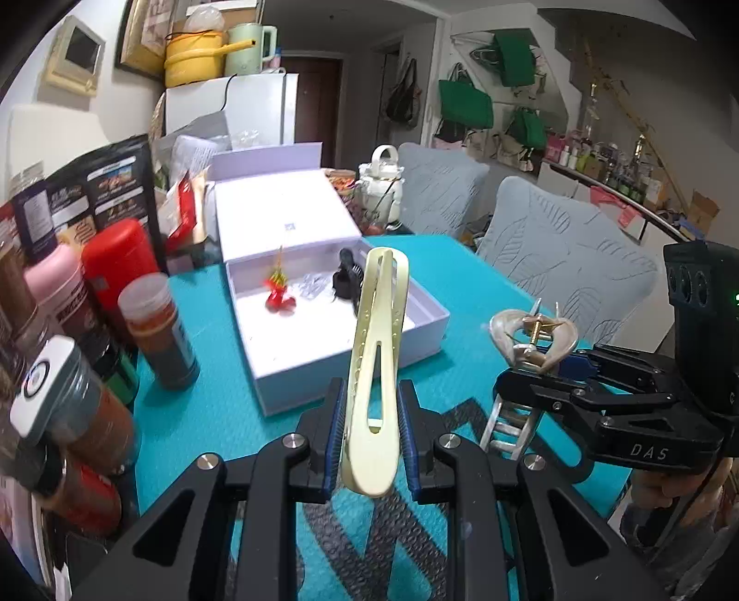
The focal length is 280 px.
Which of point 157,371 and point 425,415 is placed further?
point 157,371

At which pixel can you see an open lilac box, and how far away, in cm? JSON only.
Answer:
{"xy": [308, 381], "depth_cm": 25.3}

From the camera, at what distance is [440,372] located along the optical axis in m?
0.318

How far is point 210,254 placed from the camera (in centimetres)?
43.2

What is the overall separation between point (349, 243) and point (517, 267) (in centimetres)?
39.9

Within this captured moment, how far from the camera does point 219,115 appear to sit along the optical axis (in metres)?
0.455

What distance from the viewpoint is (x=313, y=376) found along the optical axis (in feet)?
0.833

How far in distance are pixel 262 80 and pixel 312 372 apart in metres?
1.061

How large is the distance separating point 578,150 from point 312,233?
1.742 meters

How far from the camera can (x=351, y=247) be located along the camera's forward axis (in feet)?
1.490

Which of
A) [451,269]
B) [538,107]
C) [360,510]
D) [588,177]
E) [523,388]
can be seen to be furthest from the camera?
[538,107]

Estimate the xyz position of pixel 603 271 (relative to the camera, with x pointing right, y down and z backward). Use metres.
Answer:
(0.490, -0.087, -0.435)

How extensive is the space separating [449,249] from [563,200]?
328mm

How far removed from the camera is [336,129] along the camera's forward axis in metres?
3.258

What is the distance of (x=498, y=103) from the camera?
66.12 inches

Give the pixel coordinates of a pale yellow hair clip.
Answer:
(377, 364)

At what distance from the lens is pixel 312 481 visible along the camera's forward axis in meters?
0.067

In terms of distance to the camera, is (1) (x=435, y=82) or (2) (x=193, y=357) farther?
(1) (x=435, y=82)

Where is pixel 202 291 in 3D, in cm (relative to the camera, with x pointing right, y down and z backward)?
(-25.7, -3.4, -38.8)
